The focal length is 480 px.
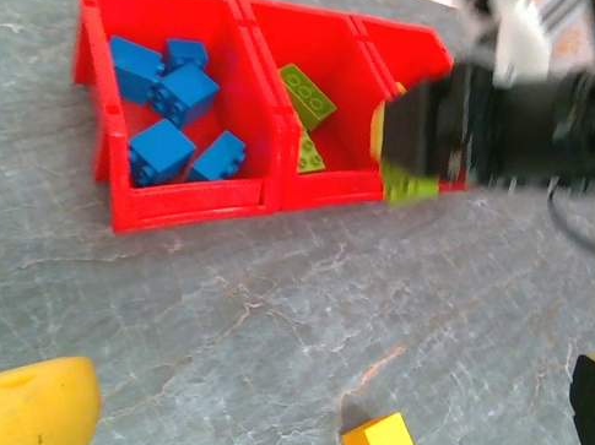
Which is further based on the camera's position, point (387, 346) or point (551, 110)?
point (387, 346)

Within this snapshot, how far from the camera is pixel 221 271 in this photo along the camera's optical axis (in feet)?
1.176

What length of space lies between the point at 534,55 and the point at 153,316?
28.2 cm

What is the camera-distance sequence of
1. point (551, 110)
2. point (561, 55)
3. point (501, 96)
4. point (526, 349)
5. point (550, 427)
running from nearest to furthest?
point (551, 110), point (501, 96), point (550, 427), point (526, 349), point (561, 55)

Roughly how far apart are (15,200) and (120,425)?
158mm

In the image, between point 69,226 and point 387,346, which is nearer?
point 69,226

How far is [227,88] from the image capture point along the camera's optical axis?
0.396 meters

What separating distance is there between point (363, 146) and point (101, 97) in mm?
237

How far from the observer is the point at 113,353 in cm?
30.2

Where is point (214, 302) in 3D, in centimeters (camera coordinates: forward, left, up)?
(34.5, 5.8, -5.6)

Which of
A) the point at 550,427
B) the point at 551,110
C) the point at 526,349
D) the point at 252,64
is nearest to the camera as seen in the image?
the point at 551,110

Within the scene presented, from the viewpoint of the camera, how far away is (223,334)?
1.108ft

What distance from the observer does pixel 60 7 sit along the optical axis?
409 mm

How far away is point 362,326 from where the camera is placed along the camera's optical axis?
1.277 ft

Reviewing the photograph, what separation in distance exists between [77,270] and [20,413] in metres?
0.257

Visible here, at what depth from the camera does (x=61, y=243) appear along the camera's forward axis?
0.320 meters

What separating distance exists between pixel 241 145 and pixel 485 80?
194mm

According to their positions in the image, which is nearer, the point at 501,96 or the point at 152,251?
the point at 501,96

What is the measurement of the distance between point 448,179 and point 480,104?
0.042m

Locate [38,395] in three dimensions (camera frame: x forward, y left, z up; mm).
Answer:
(83, 42, -28)

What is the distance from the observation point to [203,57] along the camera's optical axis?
40.1 cm

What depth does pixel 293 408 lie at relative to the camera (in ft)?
1.095

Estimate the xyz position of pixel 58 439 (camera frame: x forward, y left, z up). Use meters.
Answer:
(0.088, 0.042, -0.038)
